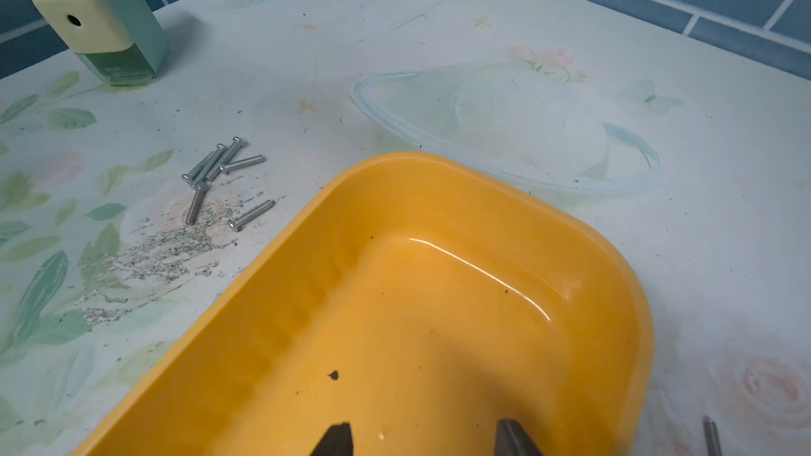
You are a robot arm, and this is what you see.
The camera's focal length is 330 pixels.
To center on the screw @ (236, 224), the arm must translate left.
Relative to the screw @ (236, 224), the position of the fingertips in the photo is lower.
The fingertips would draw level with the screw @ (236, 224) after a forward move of 16.2 cm.
